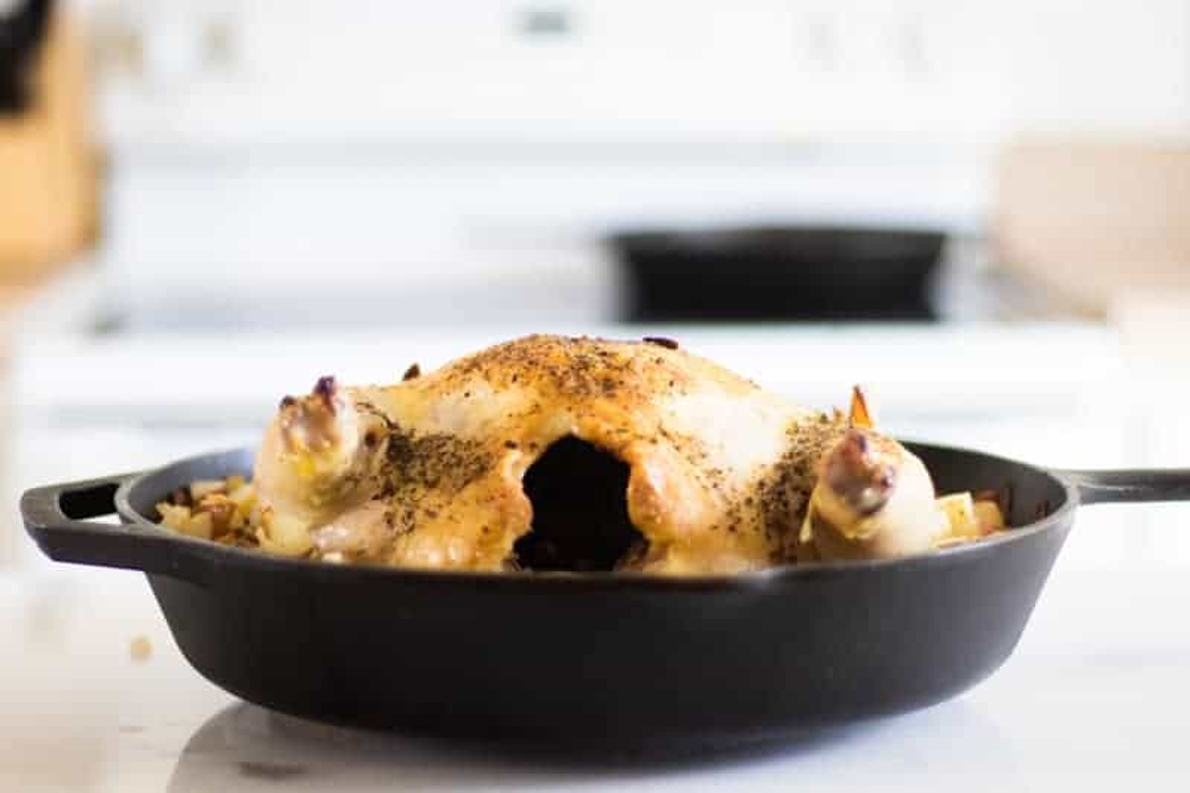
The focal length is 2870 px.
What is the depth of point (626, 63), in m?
2.398
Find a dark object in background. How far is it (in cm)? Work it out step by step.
Pixel: (780, 274)
Edges: (628, 274), (931, 274)
Size in pixels = 931 - 628 = 303 px
True size ~ 23.6 cm
Depth = focal length * true size / size in pixels = 2870 * 23.6 / 303 = 223.5 cm
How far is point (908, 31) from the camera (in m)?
2.426
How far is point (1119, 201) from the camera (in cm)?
264.1
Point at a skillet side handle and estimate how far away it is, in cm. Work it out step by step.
Pixel: (91, 536)
Edges: (21, 499), (174, 560)
Size in pixels = sqrt((174 - 21)**2 + (560 - 499)**2) = 165 px
True size ~ 5.5 cm
Depth = focal length * true size / size in pixels = 2870 * 5.5 / 165 = 95.7 cm
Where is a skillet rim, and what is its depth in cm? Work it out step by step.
Pixel: (606, 582)
Edges: (122, 515), (1067, 522)
Size in pixels = sqrt((1067 - 122)**2 + (522 - 515)**2) = 945 px
True size ~ 29.4 cm
Depth = focal length * true size / size in pixels = 2870 * 29.4 / 945 = 89.3 cm
